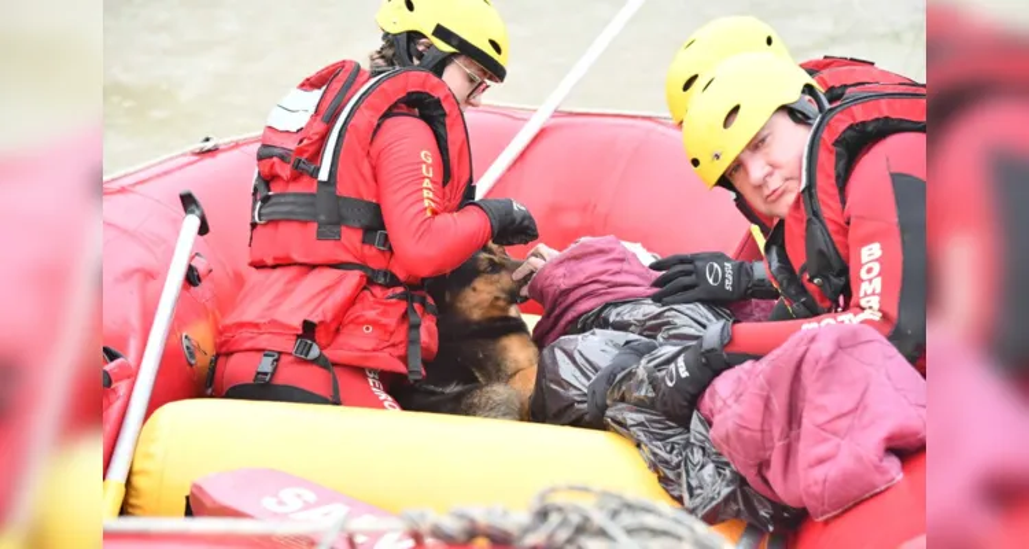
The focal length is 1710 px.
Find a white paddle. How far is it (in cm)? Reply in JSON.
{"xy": [152, 356], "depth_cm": 339.5}
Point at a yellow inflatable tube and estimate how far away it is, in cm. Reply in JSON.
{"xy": [376, 457], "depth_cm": 304.1}
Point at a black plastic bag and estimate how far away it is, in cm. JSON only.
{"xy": [637, 409], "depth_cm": 311.6}
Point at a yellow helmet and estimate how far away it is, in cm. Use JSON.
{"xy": [742, 102], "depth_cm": 312.7}
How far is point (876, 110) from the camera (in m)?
2.936
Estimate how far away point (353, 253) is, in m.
3.504
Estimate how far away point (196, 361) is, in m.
3.658
